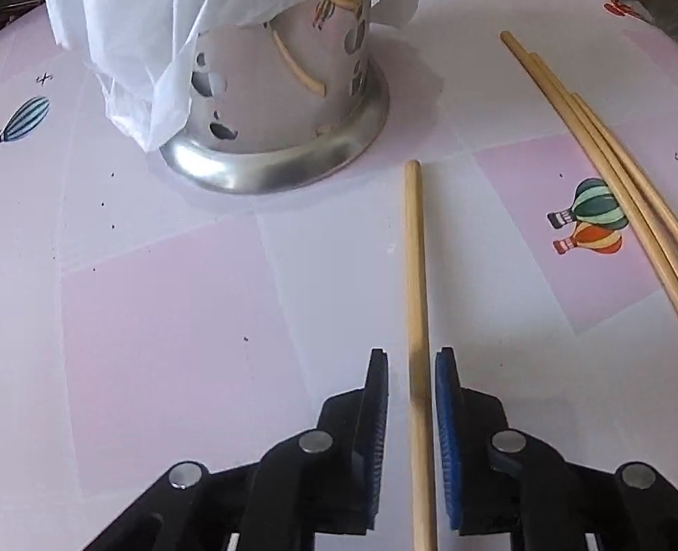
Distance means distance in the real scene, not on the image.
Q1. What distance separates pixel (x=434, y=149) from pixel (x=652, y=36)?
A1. 27.7 cm.

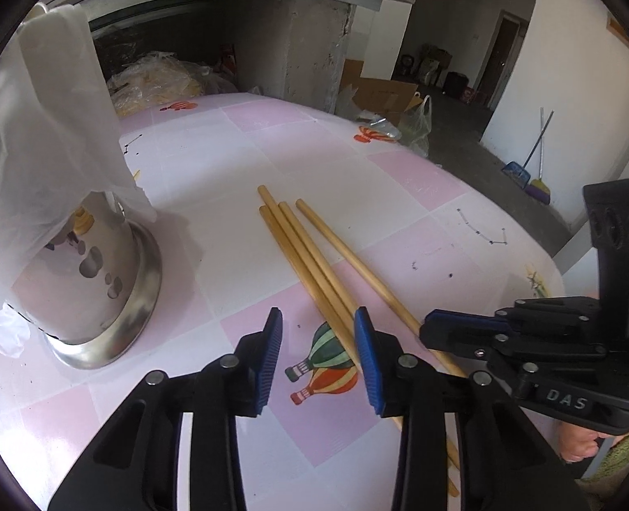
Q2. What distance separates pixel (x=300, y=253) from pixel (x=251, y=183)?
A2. 8.6 cm.

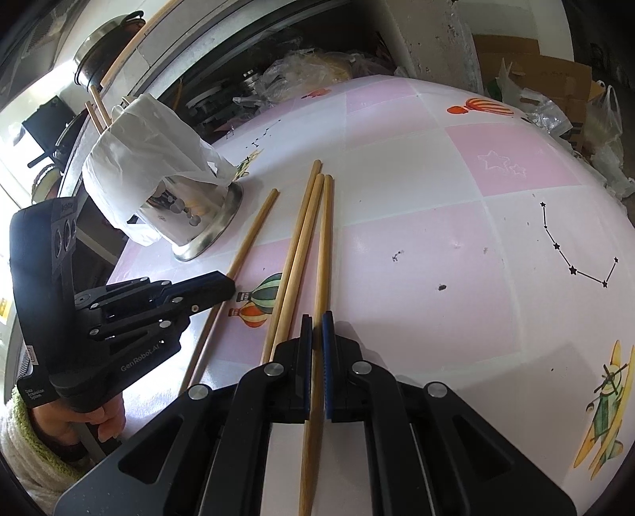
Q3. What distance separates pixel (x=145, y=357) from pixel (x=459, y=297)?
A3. 15.7 cm.

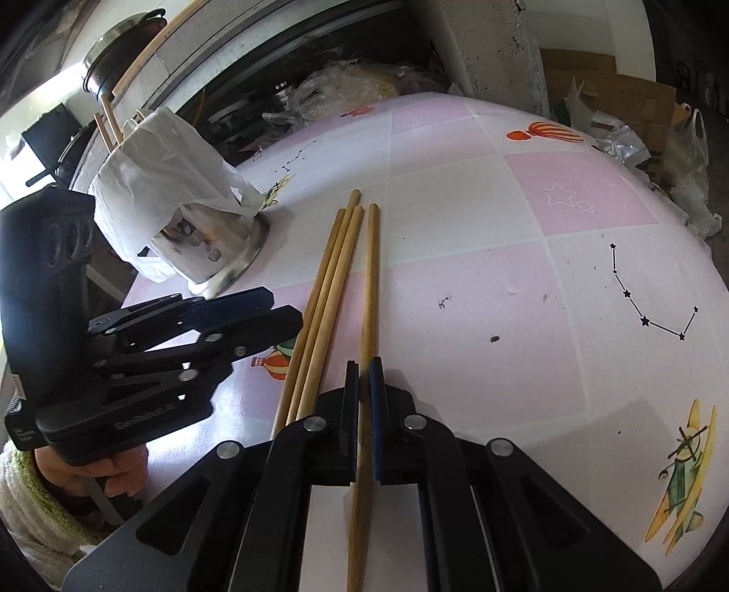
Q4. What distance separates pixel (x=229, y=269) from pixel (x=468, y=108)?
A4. 31.8 cm.

